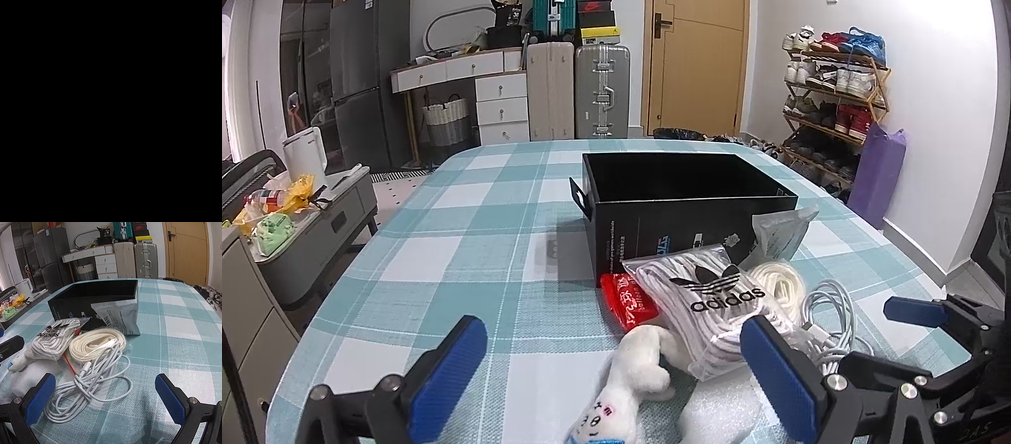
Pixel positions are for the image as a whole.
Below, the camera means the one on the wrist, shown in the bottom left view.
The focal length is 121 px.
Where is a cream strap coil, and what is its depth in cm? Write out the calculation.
Pixel: (97, 343)
Opposite edges: (70, 353), (123, 334)
Apparent span = sqrt((123 - 70)^2 + (353 - 334)^2) = 56 px
Actual span: about 8.5 cm
Distance = focal length * actual span / apparent span = 121 * 8.5 / 56 = 18.4 cm
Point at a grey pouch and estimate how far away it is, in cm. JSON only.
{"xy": [119, 319], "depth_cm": 18.1}
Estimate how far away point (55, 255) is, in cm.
171.1
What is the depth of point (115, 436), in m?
0.099
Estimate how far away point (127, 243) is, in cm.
133.7
